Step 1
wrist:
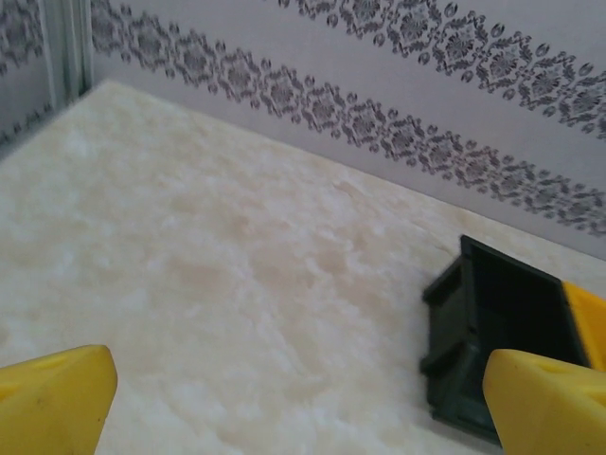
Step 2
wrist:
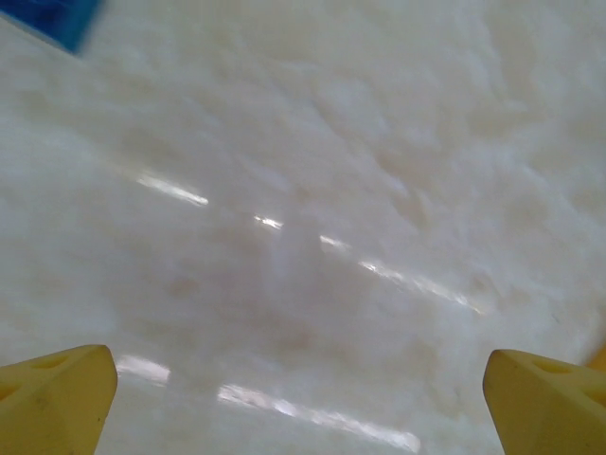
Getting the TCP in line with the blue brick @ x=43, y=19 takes 111 millimeters left and 84 millimeters up.
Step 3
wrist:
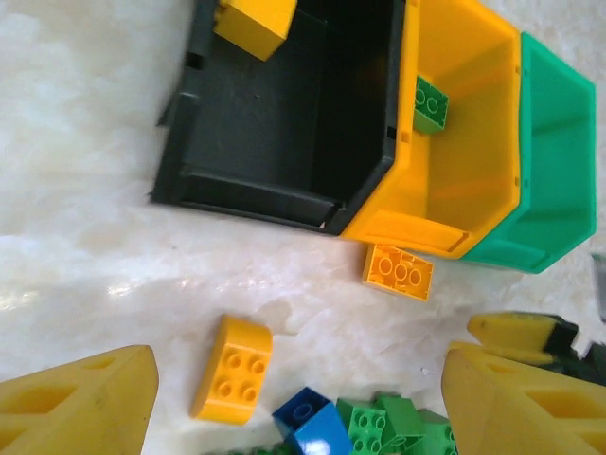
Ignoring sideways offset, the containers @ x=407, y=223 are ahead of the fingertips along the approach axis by 168 millimeters.
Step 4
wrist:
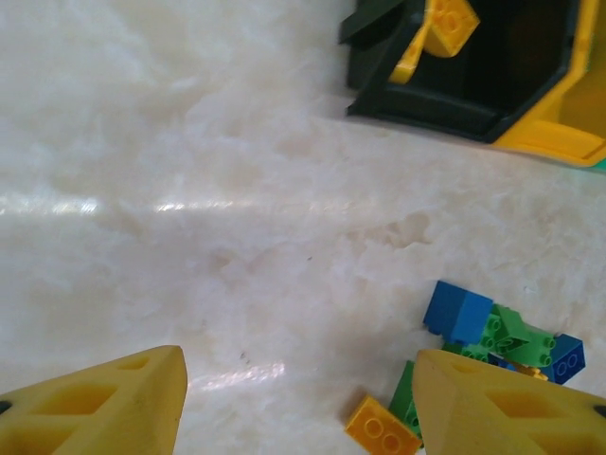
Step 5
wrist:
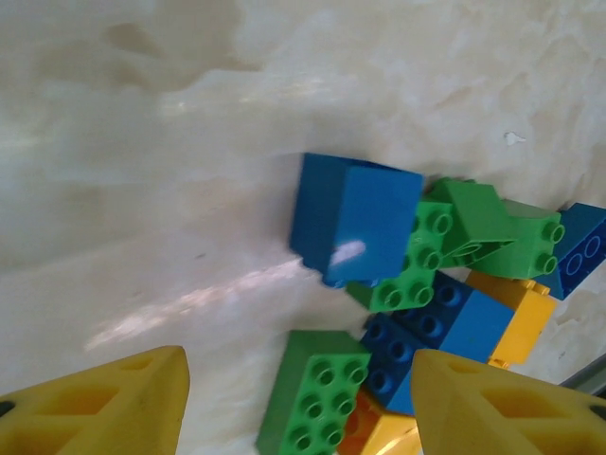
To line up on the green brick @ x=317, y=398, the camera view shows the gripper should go down.
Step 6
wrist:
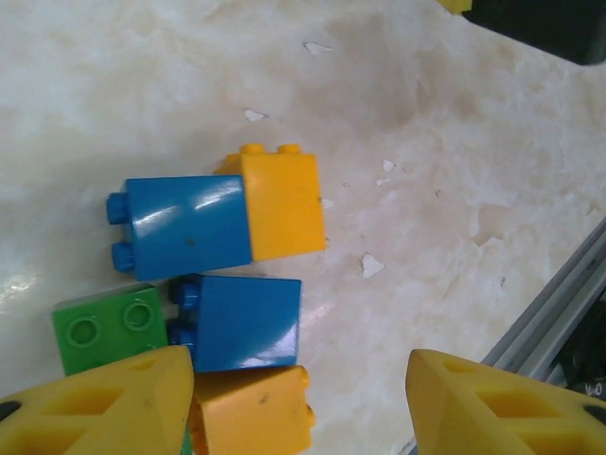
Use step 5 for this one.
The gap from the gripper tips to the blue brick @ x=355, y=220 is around 49 millimeters.
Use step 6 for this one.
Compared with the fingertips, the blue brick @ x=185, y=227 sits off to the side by 37 millimeters left.
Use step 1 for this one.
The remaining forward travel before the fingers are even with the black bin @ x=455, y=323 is 189 millimeters.
